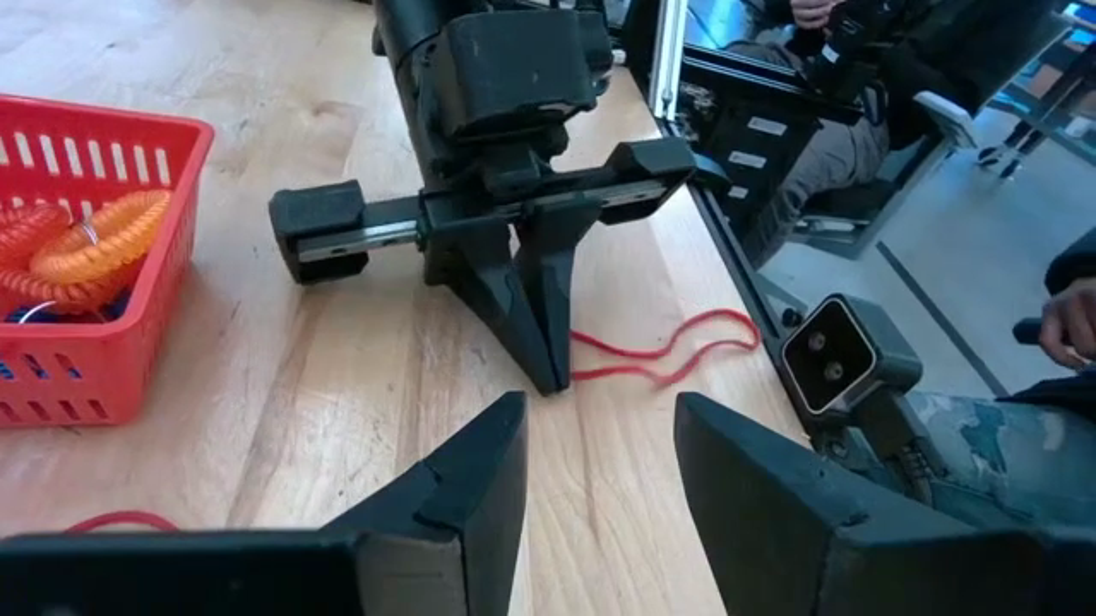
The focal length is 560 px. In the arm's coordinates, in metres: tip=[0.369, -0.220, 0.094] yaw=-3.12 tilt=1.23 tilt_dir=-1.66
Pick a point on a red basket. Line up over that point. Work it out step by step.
Red basket: pixel (86, 154)
Going straight down, the gripper lands at: (491, 605)
Gap right in the image ≈ -0.176 m
Gap up in the image ≈ 0.122 m
Image right, in the arm's axes = (cos(yaw), sin(yaw)) = (cos(-3.12), sin(-3.12)) = (-1.000, -0.022)
Image up, in the arm's axes = (-sin(yaw), cos(yaw)) = (0.022, -1.000)
Move = gap right × image right + gap up × image up = -0.176 × (-1.000, -0.022) + 0.122 × (0.022, -1.000) = (0.179, -0.118) m
Goal = tip + move = (0.369, -0.220) + (0.179, -0.118) = (0.548, -0.338) m
Length of the move = √(0.179² + (-0.118)²) = 0.214 m
Lined up already (within 0.02 m)? 0.214 ≥ 0.02, so no
